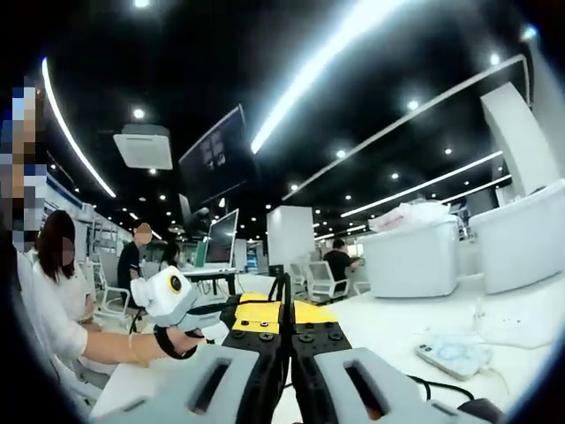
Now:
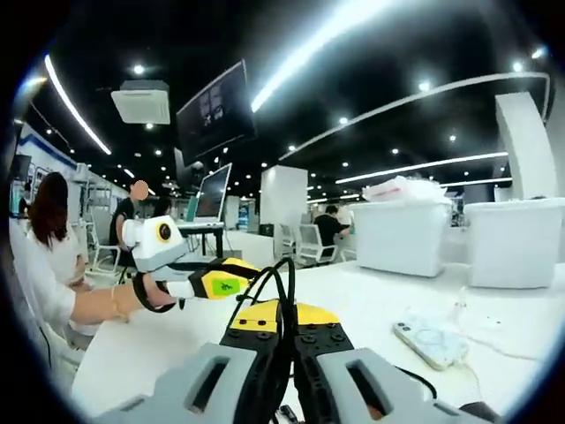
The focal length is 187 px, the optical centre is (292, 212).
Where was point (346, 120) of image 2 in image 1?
[344, 153]
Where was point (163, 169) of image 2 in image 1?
[169, 213]
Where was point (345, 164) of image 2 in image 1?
[348, 197]
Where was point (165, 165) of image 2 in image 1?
[170, 210]
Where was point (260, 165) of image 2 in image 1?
[265, 207]
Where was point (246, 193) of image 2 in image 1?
[253, 236]
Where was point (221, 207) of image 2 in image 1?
[231, 252]
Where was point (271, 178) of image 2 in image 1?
[276, 219]
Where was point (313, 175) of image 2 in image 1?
[318, 211]
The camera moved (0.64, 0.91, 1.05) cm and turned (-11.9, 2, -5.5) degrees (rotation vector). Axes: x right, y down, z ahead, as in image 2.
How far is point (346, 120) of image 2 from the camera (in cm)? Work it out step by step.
Same point in image 1: (344, 153)
Lens distortion: too large to triangulate
Depth by eye: about 295.9 cm
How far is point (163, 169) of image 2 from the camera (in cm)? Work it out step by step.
Same point in image 1: (169, 213)
Lens distortion: too large to triangulate
Depth by eye: about 477.1 cm
